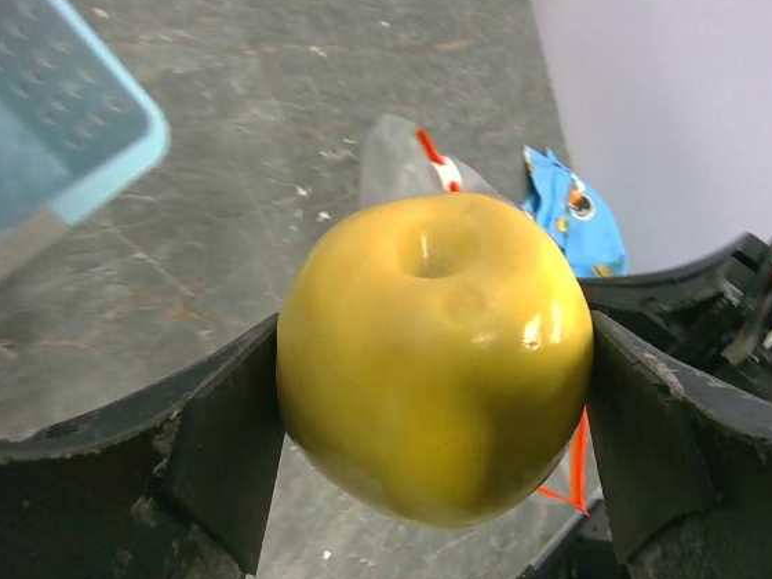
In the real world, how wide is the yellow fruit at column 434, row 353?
Maybe 2.6 inches.
